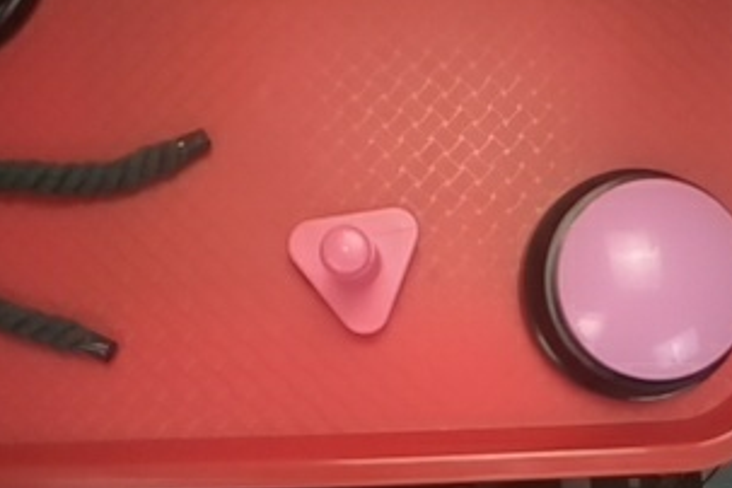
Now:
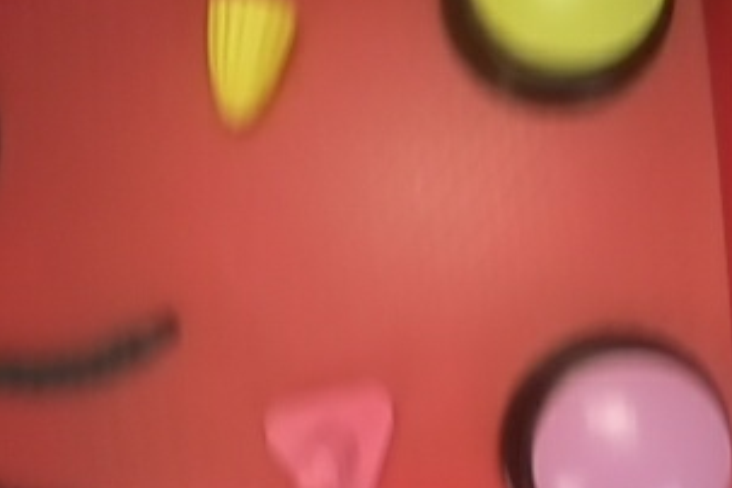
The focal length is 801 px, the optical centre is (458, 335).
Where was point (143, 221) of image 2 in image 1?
[185, 43]
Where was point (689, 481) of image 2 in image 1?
[712, 299]
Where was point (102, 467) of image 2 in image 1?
[119, 279]
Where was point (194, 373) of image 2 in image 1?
[221, 190]
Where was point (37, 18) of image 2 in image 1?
out of view
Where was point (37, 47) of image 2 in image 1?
out of view
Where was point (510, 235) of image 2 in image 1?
[541, 79]
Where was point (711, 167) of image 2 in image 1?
out of view
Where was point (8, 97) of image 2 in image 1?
out of view
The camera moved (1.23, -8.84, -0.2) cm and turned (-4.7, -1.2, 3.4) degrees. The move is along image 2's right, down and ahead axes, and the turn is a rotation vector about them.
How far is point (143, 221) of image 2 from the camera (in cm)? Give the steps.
In image 1: (185, 43)
Lens distortion: small
Corrected for the turn = (185, 43) rotated by (4.7, 1.2, -3.4) degrees = (176, -14)
Parallax in y = -14 - 221 = -235 px
Pixels from centre = -14 - 335 = -349 px
Depth = (focal length * move down - pixels from centre * move ahead) / parallax = (801 * (-8.84) - (-349) * (-0.2)) / (-235) = (-7080.84 - 69.8) / (-235) = -7150.64 / (-235) = 30.4 cm
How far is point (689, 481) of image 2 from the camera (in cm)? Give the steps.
In image 1: (712, 299)
Lens distortion: small
Corrected for the turn = (712, 299) rotated by (4.7, 1.2, -3.4) degrees = (728, 217)
Parallax in y = 217 - 481 = -264 px
Pixels from centre = 217 - 335 = -118 px
Depth = (focal length * move down - pixels from centre * move ahead) / parallax = (801 * (-8.84) - (-118) * (-0.2)) / (-264) = (-7080.84 - 23.6) / (-264) = -7104.44 / (-264) = 26.9 cm
